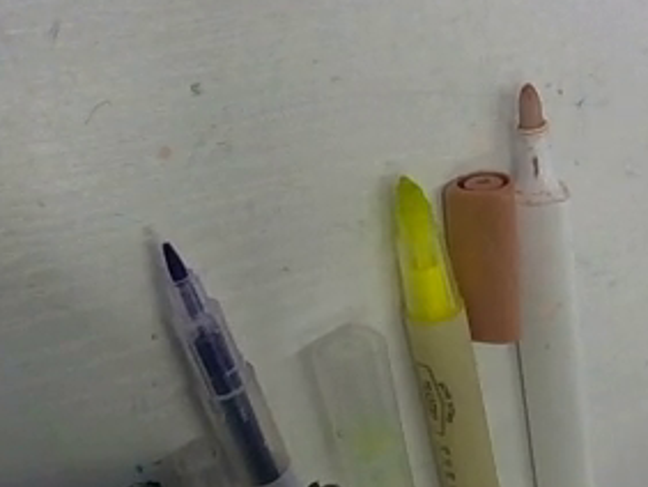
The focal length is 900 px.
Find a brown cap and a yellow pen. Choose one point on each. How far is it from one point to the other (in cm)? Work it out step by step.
Brown cap: at (481, 196), depth ≈ 15.4 cm
Yellow pen: at (435, 318), depth ≈ 15.9 cm
Offset across the image ≈ 2.2 cm
Depth offset = 15.9 - 15.4 = 0.5 cm
Straight-line distance = √(offset across the image² + depth offset²) = √(2.2² + 0.5²) = 2.3 cm
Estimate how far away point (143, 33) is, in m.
0.122
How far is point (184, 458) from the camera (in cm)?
15.1
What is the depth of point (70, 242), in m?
0.127
